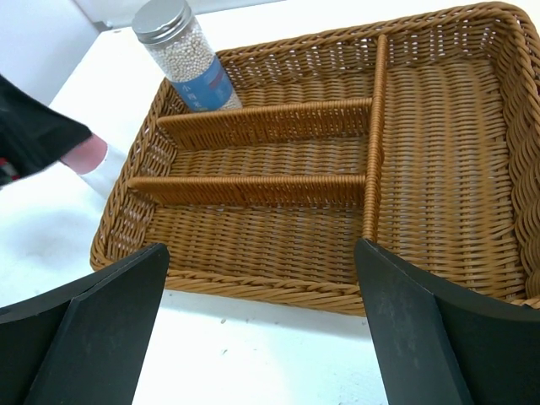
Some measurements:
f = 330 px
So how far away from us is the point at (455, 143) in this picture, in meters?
0.309 meters

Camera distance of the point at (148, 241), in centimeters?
37.4 centimeters

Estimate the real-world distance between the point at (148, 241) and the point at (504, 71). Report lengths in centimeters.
39.9 centimeters

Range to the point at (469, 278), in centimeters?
25.2 centimeters

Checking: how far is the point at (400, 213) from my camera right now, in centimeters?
29.5 centimeters

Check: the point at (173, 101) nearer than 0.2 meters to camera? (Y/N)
N

